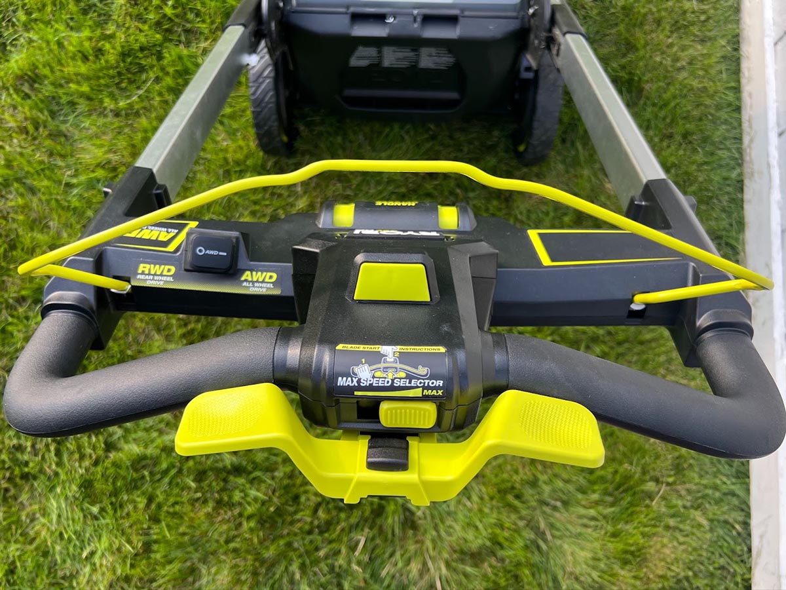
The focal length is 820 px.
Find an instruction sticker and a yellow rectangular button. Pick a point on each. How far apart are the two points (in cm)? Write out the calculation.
Instruction sticker: pixel (390, 370), depth ~ 56.1 cm
Yellow rectangular button: pixel (392, 282), depth ~ 61.5 cm
Offset in the image plane ~ 6.2 cm
Depth offset = 61.5 - 56.1 = 5.4 cm
Total distance = sqrt(offset in the image plane**2 + depth offset**2) = sqrt(6.2**2 + 5.4**2) = 8.2 cm
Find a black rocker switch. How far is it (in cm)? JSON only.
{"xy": [211, 251], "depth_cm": 71.5}
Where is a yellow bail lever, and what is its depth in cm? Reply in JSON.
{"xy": [426, 455], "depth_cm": 58.4}
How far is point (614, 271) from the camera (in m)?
0.72
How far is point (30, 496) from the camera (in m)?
1.06
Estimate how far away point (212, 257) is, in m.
0.71
